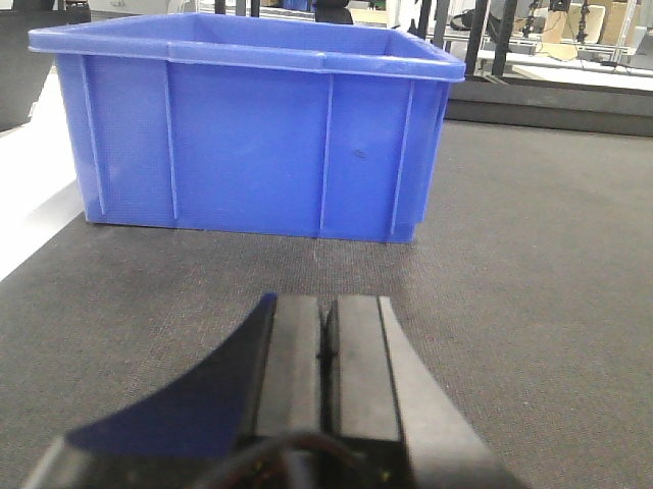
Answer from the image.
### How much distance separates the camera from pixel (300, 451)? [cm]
6.8

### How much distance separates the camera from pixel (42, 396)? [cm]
28.2

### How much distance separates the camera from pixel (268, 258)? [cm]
44.2

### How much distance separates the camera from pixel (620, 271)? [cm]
47.5

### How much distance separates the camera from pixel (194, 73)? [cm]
41.5

